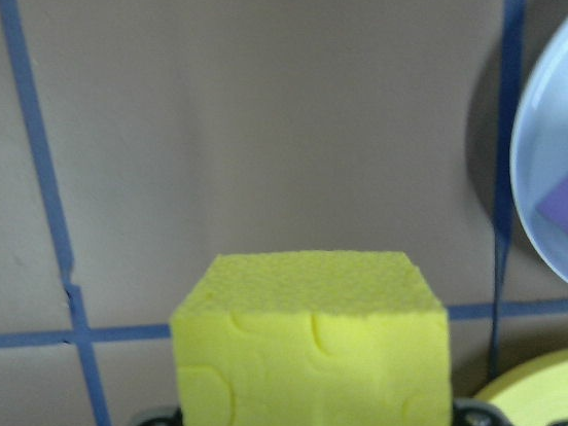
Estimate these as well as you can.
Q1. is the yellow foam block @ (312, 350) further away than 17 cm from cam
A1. nope

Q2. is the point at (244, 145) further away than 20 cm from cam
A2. yep

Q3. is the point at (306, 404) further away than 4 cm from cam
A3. yep

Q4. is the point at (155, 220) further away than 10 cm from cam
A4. yep

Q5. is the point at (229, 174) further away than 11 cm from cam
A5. yep

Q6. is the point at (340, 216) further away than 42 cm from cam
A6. nope

